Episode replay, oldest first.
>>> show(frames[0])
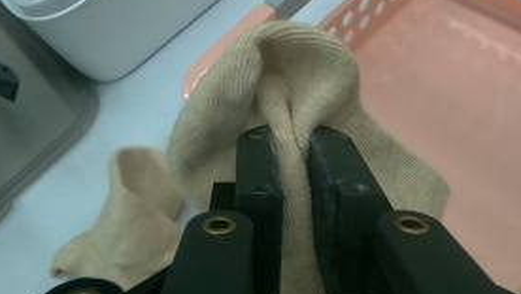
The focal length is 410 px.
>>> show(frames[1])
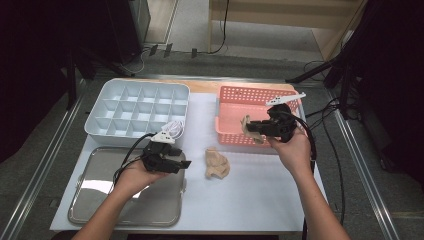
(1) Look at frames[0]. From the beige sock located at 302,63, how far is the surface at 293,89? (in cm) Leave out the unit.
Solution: 0.8
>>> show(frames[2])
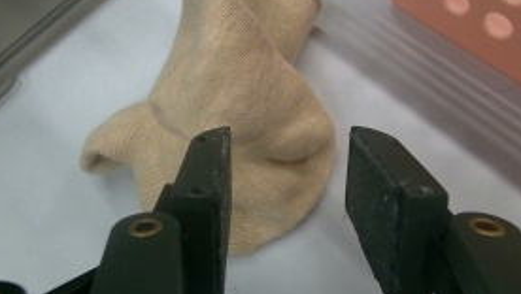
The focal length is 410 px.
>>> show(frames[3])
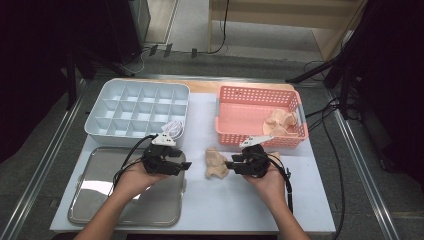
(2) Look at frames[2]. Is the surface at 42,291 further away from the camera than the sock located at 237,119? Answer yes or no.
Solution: Yes.
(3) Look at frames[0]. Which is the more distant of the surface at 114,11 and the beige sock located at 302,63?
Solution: surface at 114,11
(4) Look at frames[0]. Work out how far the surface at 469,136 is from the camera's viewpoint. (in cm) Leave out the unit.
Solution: 24.0
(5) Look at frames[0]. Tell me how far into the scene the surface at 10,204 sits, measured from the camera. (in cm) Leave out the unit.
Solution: 28.2
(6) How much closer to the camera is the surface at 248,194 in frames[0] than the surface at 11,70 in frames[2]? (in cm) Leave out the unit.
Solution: 10.8
